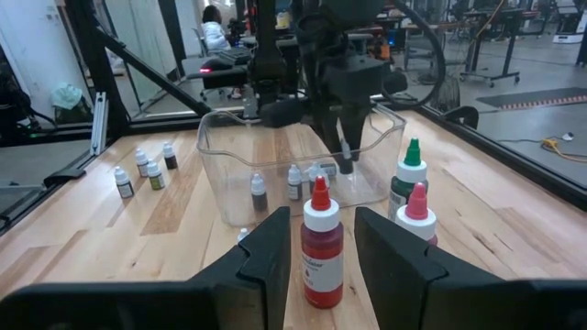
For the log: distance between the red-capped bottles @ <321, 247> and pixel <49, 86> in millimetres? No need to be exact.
~3629 mm

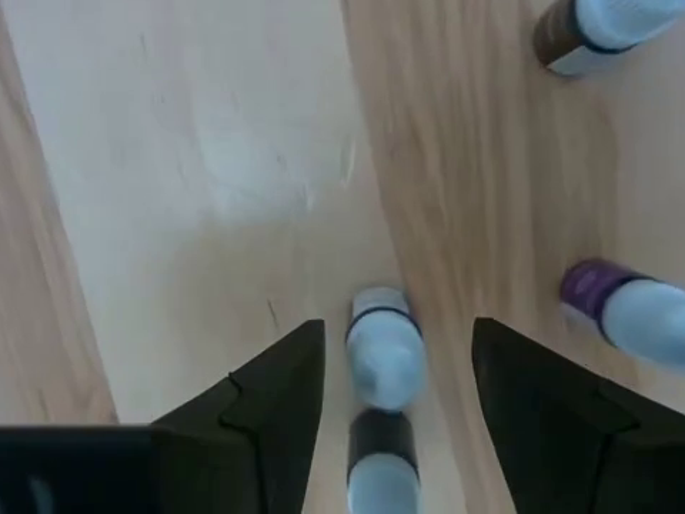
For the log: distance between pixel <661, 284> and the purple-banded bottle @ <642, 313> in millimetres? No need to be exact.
~10 mm

